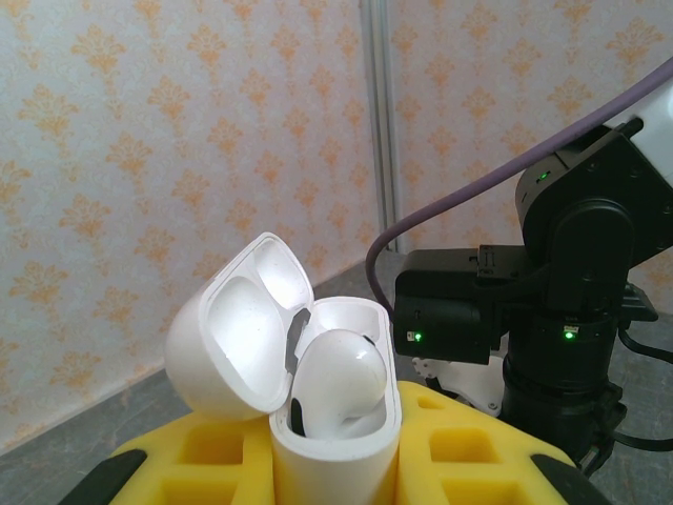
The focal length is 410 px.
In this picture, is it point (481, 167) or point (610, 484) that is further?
point (481, 167)

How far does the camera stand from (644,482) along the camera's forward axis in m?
0.339

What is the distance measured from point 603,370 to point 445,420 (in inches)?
8.58

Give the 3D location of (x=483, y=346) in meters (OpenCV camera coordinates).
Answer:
(0.090, 0.055, 0.244)

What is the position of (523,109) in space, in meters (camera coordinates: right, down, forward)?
(0.304, -0.228, 0.652)

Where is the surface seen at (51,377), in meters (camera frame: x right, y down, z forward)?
(-0.349, 0.154, 0.510)

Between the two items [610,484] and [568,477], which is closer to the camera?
[568,477]

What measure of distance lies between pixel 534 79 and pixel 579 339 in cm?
53.9

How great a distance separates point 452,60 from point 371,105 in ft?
0.580

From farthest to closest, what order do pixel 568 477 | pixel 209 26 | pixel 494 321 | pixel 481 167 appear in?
pixel 481 167 > pixel 209 26 > pixel 494 321 > pixel 568 477

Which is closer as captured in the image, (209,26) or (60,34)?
(60,34)

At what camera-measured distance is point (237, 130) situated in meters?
0.634

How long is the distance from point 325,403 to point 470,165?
29.33 inches

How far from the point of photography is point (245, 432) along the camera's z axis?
0.227 ft

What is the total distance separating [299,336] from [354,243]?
786mm

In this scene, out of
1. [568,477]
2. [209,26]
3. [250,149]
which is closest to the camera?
[568,477]

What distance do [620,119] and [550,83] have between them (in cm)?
50.1

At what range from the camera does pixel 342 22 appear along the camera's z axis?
73.9 cm

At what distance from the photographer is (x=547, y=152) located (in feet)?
0.631

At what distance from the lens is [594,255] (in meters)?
0.189

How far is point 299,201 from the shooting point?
0.743 meters

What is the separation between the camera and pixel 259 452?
0.065 meters

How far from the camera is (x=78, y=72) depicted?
477mm
